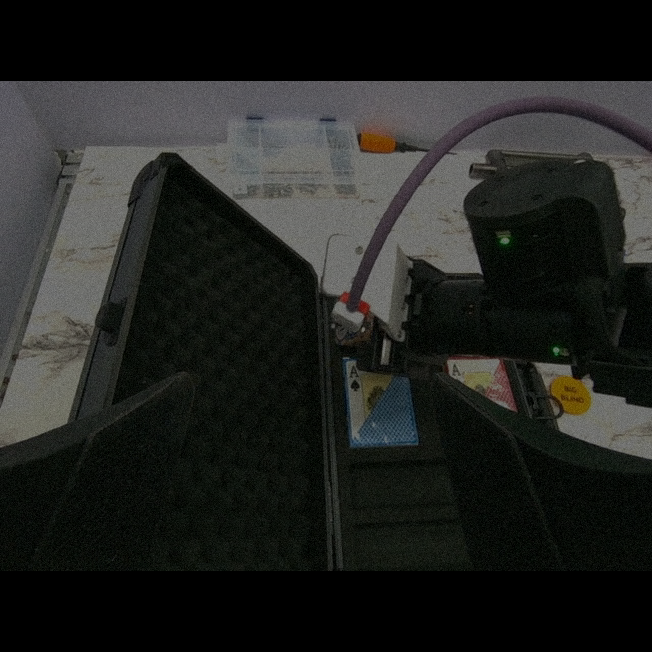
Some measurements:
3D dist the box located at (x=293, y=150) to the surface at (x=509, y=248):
49.3 cm
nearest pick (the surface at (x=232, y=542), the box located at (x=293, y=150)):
the surface at (x=232, y=542)
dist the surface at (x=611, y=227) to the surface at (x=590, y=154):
64.1 cm
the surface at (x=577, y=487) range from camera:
6.4 cm
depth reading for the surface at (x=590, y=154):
69.9 cm
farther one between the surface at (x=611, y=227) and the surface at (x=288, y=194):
the surface at (x=288, y=194)
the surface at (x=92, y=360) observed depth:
23.9 cm
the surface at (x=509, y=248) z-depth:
21.6 cm
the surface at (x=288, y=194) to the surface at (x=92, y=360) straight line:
43.5 cm
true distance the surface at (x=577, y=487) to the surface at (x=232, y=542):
27.4 cm
